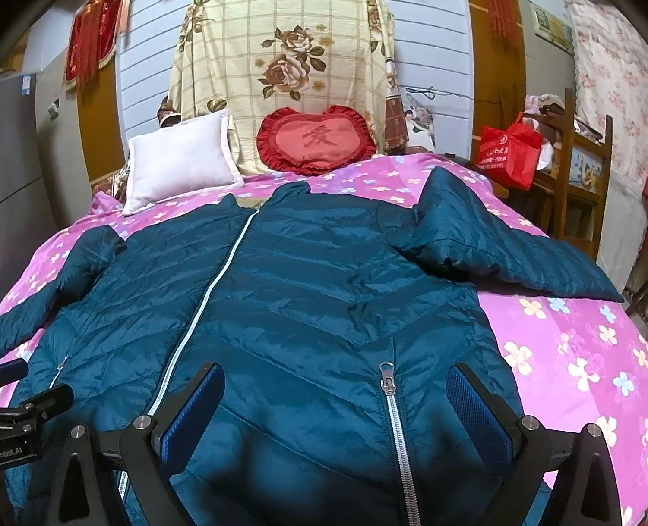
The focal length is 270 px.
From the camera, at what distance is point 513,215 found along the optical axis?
0.514 metres

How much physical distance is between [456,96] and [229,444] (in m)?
1.415

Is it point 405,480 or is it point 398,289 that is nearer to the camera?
point 405,480

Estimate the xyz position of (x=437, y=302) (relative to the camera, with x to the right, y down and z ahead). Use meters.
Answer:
(0.104, 0.035, 0.228)

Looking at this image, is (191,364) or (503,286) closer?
(191,364)

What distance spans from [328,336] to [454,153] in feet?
4.200

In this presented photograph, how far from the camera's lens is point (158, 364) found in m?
0.183

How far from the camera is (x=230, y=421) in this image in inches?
5.67

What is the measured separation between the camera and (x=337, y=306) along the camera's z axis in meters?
0.236

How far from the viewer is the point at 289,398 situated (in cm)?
16.0

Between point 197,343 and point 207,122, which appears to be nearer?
point 197,343

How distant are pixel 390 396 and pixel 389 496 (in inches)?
2.83

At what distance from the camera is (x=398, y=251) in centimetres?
31.8

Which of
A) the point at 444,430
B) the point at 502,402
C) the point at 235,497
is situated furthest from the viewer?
the point at 444,430

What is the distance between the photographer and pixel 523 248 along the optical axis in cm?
30.1

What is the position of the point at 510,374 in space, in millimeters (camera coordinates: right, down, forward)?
(145, 83, 156)

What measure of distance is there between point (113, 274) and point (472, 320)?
1.528 feet

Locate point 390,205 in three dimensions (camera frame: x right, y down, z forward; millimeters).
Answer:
(116, -104, 458)

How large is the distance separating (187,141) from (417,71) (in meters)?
0.992

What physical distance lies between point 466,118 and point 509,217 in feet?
2.790

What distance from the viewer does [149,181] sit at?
2.377 ft

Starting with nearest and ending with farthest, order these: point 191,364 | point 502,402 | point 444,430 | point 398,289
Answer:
point 502,402
point 444,430
point 191,364
point 398,289

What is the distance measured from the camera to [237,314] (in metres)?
0.232
